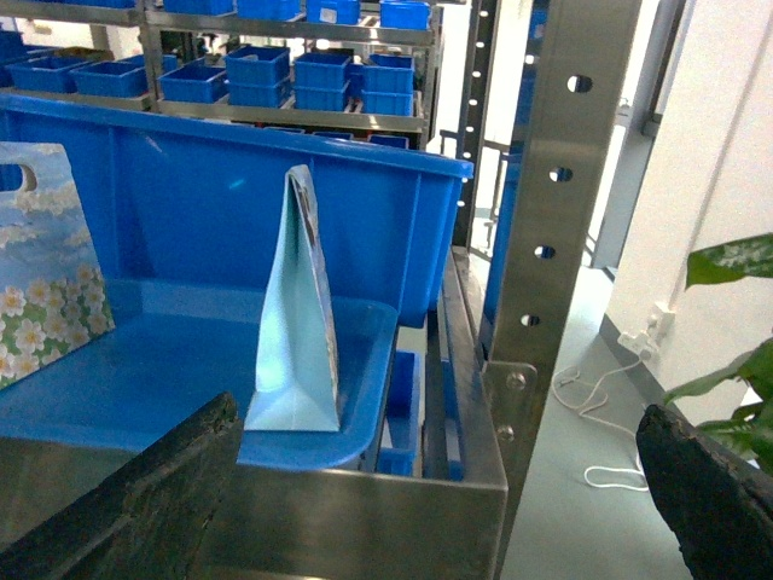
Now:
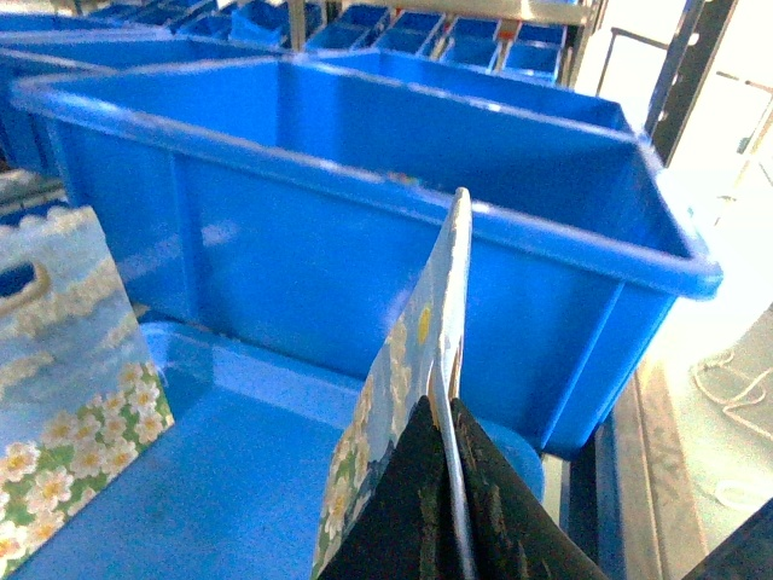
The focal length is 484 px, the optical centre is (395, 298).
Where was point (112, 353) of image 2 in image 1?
[74, 251]
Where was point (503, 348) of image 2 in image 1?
[359, 239]
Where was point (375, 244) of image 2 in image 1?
[266, 175]
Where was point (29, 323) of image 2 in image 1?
[23, 203]
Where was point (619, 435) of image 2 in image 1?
[448, 302]
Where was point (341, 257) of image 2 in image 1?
[242, 190]
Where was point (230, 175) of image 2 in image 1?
[159, 140]
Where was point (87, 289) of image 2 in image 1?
[59, 197]
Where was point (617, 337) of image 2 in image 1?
[425, 214]
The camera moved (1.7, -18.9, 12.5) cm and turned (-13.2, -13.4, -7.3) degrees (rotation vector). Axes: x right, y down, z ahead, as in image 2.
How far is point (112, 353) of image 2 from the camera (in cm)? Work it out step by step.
In image 1: (74, 251)
Lens distortion: small
With the camera's turn undone = (74, 251) rotated by (13.2, 13.4, 7.3) degrees = (219, 114)
Parallax in y = 114 - 353 = -239 px
Pixels from centre = 114 - 298 = -184 px
Depth = (focal length · move down - pixels from centre · move ahead) / parallax = (484 · (-18.9) - (-184) · 12.5) / (-239) = (-9147.6 - (-2300)) / (-239) = -6847.6 / (-239) = 28.7 cm
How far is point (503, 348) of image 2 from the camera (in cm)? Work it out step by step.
In image 1: (359, 239)
Lens distortion: small
With the camera's turn undone = (359, 239) rotated by (13.2, 13.4, 7.3) degrees = (490, 122)
Parallax in y = 122 - 348 = -226 px
Pixels from centre = 122 - 298 = -176 px
Depth = (focal length · move down - pixels from centre · move ahead) / parallax = (484 · (-18.9) - (-176) · 12.5) / (-226) = (-9147.6 - (-2200)) / (-226) = -6947.6 / (-226) = 30.7 cm
